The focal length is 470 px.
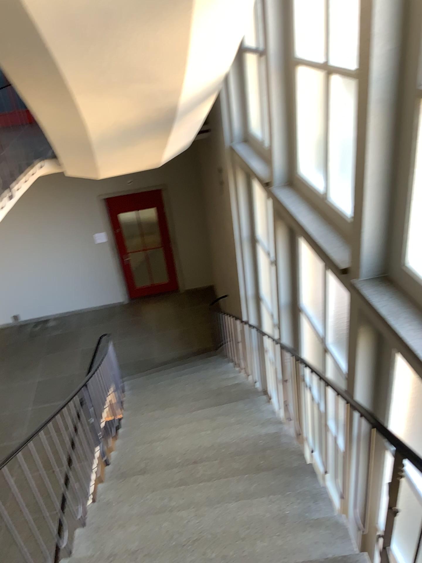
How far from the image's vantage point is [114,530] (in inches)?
114

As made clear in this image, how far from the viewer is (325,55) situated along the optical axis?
289cm

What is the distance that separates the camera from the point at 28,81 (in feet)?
10.1

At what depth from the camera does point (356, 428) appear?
9.16 feet

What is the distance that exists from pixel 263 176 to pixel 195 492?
2811 mm

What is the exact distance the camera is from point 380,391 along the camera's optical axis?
2.88 m

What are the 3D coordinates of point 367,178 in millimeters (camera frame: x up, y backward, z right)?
(476, -2281, 768)

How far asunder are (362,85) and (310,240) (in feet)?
4.13

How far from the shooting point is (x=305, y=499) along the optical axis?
2.89 metres

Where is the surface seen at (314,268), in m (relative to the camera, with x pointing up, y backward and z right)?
(0.06, -4.02, 0.90)

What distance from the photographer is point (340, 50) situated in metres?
2.61

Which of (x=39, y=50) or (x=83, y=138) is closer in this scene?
(x=39, y=50)

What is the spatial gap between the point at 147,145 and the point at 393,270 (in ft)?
10.4

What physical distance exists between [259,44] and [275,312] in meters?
2.44

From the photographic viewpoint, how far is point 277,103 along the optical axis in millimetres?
3758

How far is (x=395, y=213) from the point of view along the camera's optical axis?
7.42 feet

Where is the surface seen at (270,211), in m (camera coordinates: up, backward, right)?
(0.60, -4.35, 0.56)

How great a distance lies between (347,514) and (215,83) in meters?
3.16

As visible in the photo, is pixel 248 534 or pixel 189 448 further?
pixel 189 448

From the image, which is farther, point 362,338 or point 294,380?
point 294,380

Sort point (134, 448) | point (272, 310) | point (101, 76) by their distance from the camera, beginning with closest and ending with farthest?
point (101, 76) → point (134, 448) → point (272, 310)

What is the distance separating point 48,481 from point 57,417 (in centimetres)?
41

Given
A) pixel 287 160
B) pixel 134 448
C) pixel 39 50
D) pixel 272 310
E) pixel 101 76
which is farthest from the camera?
pixel 272 310
